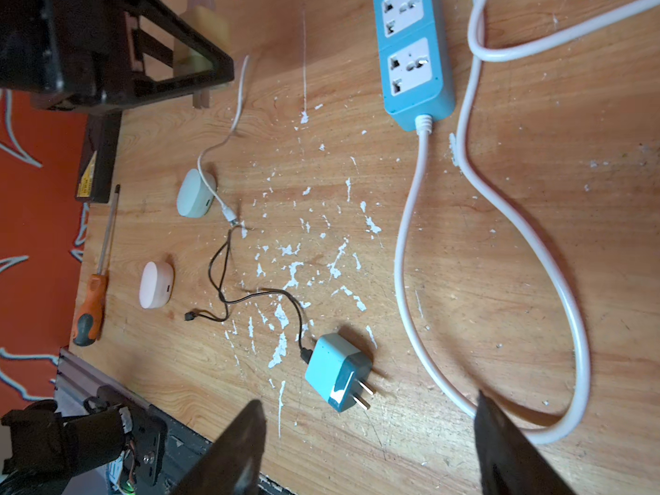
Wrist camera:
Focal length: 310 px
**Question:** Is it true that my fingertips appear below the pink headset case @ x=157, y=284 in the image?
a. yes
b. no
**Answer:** a.

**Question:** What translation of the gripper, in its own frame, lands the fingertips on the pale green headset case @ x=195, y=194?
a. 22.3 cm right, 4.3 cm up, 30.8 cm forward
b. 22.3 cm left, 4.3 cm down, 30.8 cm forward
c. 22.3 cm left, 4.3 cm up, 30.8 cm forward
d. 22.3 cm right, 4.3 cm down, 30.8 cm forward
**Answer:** b.

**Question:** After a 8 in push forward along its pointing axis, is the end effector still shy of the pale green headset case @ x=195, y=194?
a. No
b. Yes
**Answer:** b.

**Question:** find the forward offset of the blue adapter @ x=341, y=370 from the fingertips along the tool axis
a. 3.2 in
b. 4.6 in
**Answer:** b.

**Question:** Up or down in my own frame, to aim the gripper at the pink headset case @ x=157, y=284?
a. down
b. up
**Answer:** a.

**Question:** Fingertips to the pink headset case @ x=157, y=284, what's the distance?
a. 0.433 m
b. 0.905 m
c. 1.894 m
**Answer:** a.

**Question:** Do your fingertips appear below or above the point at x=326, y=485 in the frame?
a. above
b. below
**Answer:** a.

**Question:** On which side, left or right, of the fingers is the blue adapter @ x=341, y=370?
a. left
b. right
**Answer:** a.

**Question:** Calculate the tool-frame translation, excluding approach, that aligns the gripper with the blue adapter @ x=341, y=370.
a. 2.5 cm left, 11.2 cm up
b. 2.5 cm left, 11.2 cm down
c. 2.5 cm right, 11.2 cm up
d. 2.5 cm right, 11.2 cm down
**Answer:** b.

